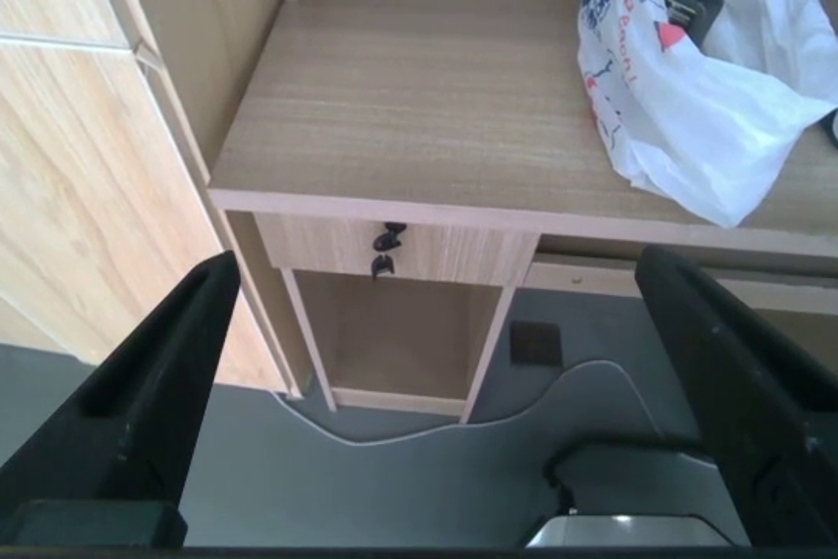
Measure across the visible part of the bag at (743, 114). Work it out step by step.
True span ~ 17.6 cm
Endpoints: (595, 114), (827, 114)
Apparent span = 827 - 595 = 232 px
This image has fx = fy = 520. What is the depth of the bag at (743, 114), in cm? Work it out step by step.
Distance from the camera = focal length * true span / apparent span = 520 * 17.6 / 232 = 39.4 cm
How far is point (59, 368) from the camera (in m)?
1.145
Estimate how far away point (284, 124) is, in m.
0.509
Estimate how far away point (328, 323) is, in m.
0.878
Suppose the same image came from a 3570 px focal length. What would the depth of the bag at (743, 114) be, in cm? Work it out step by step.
Distance from the camera = focal length * true span / apparent span = 3570 * 17.6 / 232 = 270.8 cm
